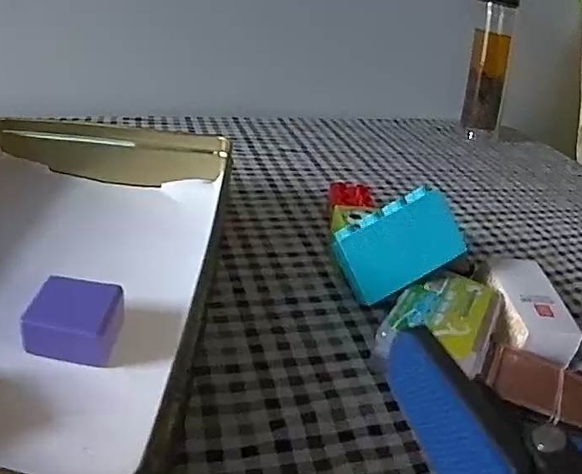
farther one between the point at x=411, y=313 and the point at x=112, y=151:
the point at x=112, y=151
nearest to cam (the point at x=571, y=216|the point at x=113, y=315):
the point at x=113, y=315
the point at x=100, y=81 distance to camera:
52.3 centimeters
